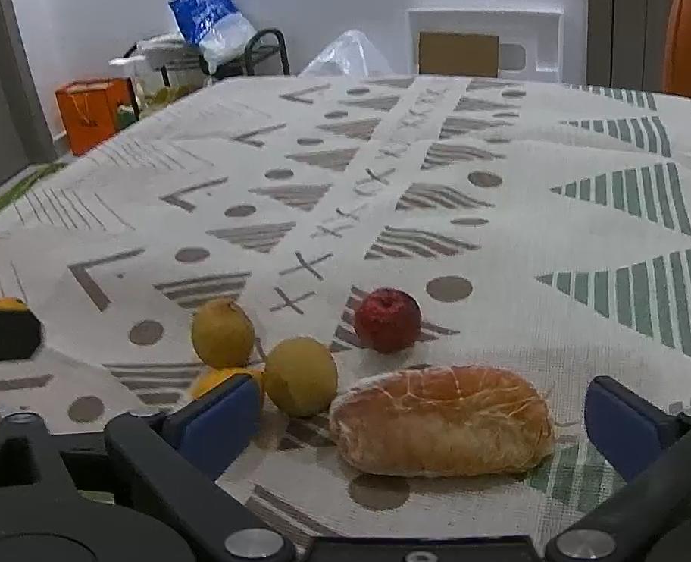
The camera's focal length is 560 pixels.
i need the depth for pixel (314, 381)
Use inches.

7.4

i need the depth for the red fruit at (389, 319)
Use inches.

8.1

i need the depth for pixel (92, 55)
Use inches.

88.9

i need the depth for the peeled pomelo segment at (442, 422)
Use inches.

6.6

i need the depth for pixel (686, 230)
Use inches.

9.2

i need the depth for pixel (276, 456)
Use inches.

7.2

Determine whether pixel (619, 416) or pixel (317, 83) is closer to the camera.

pixel (619, 416)

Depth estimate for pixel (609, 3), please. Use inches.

50.9

